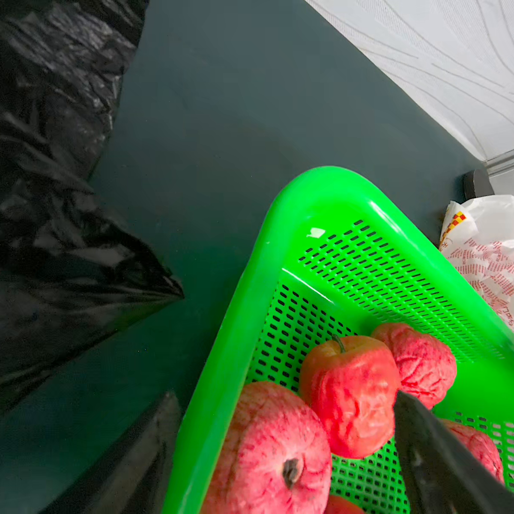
* **the green basket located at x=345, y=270 horizontal side vs hand:** right
* **tool tip to the green basket along axis:** 5.2 inches
* **the black plastic bag located at x=14, y=273 z-depth:** 4.1 inches
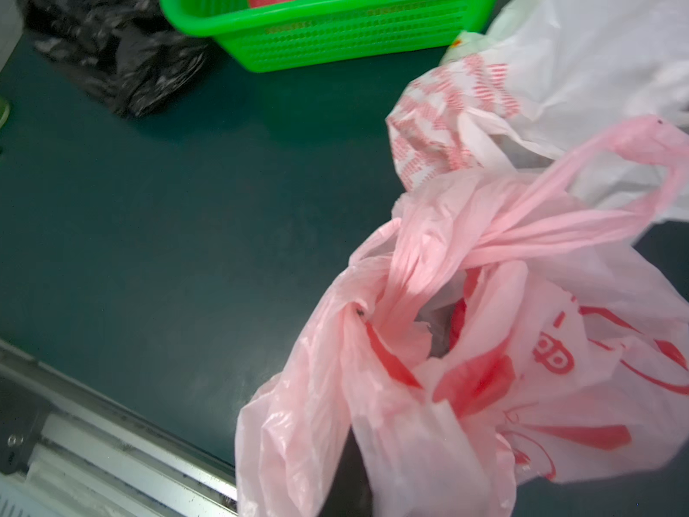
* **the white bag located at x=594, y=63 horizontal side vs hand:** right
* **tool tip to the white bag located at x=594, y=63 along axis:** 8.4 inches
